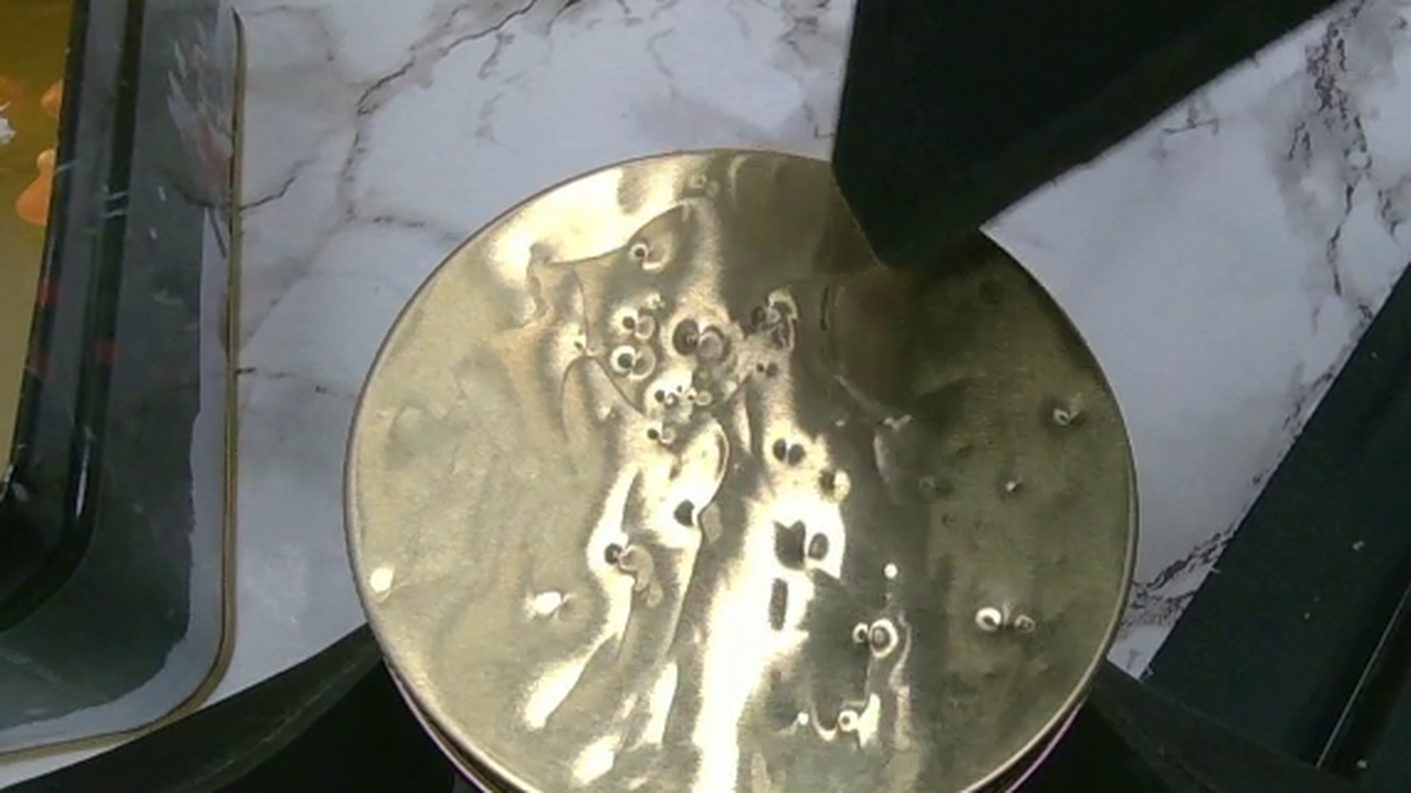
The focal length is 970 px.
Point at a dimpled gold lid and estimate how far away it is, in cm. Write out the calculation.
Location: (745, 517)
Endpoints: (379, 356), (1084, 687)
Size in the image = sqrt((1084 - 379)**2 + (687 - 356)**2) = 779 px
Real size ~ 7.9 cm
Depth = focal length * real size / size in the image = 970 * 7.9 / 779 = 9.8 cm
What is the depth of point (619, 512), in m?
0.096
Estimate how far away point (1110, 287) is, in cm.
20.6
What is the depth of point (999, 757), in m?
0.090
